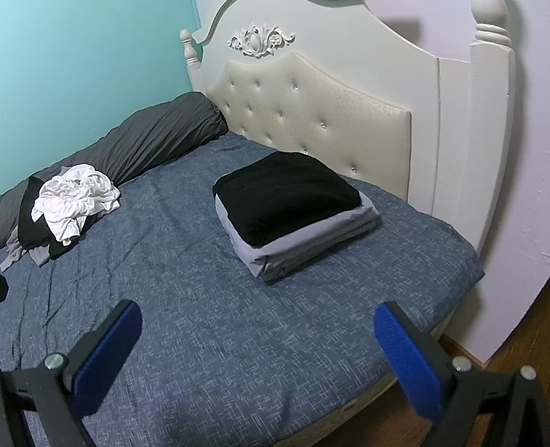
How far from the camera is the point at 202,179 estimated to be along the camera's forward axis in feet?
3.115

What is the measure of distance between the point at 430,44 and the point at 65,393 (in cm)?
68.0

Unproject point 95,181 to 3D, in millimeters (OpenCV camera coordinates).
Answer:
(-718, -168, 938)

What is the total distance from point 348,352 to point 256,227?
239 mm

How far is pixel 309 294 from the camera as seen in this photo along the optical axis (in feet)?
1.495

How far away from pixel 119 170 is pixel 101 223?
0.300 meters

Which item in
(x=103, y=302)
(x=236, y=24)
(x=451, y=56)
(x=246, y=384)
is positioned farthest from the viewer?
(x=236, y=24)

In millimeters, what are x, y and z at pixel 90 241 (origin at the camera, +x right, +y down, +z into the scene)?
(-603, 61, 764)

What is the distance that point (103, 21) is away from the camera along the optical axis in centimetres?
93.6

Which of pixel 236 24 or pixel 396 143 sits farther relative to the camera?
pixel 236 24

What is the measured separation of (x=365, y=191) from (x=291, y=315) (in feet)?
1.151

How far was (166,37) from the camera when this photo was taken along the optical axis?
1.173 metres

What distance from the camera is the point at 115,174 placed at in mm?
1028

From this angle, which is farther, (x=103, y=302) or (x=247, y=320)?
(x=103, y=302)

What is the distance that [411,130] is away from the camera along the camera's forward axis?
0.492 metres

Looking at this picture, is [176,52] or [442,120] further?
[176,52]

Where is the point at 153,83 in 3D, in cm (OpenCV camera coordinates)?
(-65.1, -76.4, 126.2)

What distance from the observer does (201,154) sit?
111.7cm

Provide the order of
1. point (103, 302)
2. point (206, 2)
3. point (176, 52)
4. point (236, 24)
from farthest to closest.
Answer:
point (176, 52), point (206, 2), point (236, 24), point (103, 302)

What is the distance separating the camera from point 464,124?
380mm

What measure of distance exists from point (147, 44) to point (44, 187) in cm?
91.5

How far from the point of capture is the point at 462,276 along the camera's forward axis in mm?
403

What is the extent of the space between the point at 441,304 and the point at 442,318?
2.7 centimetres
